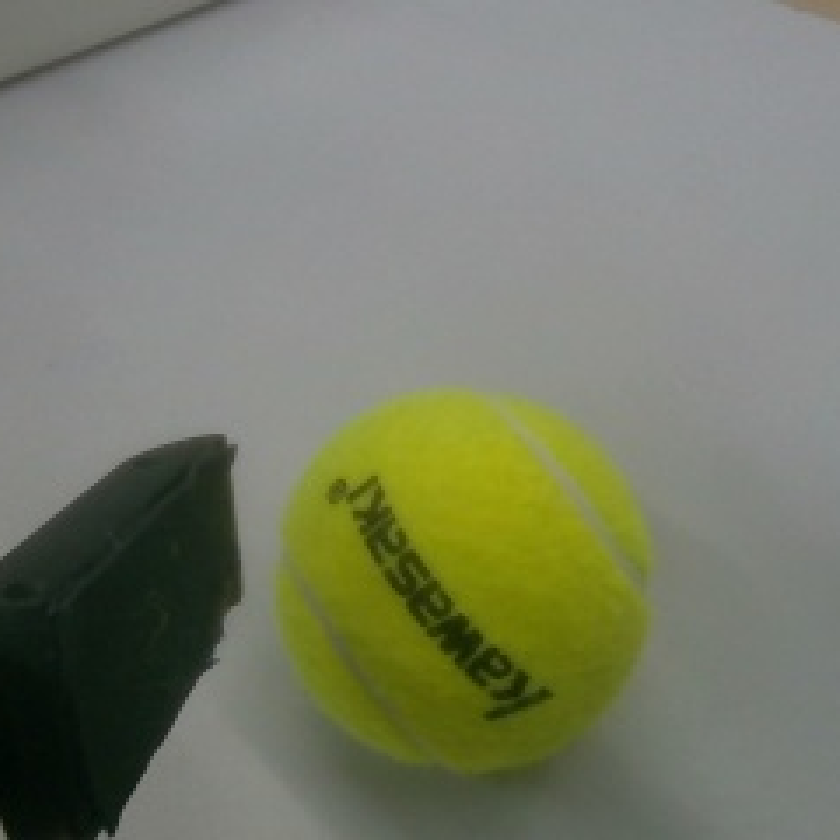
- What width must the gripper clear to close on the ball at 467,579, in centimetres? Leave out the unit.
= 6.0
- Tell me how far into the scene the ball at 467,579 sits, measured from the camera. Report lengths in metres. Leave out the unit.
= 0.109
